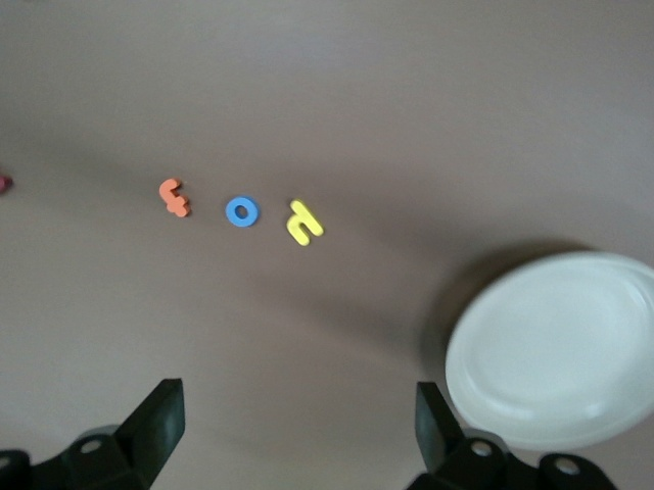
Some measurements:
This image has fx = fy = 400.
Q: If you measured from the camera, would pixel (403, 386) or pixel (379, 128) be closer? Use a full sentence.
A: Of pixel (403, 386) and pixel (379, 128), the camera is closer to pixel (379, 128).
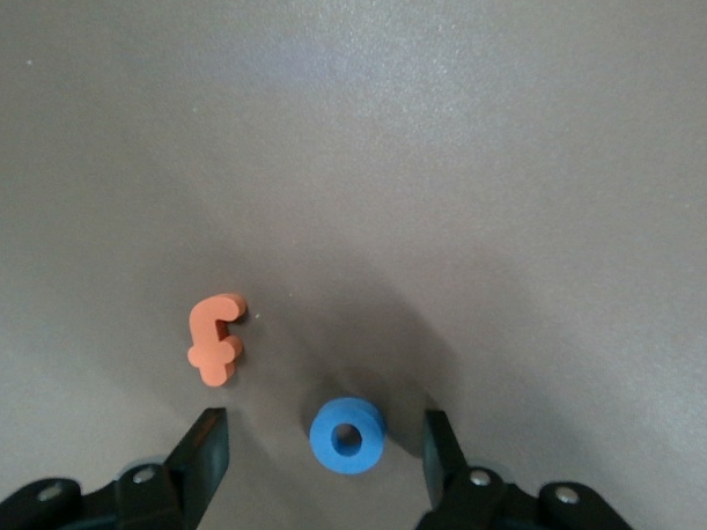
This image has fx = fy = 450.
Q: If you measured from the camera, would pixel (594, 137) or pixel (205, 274) be closer? Use a full sentence.
A: Of pixel (594, 137) and pixel (205, 274), the camera is closer to pixel (594, 137).
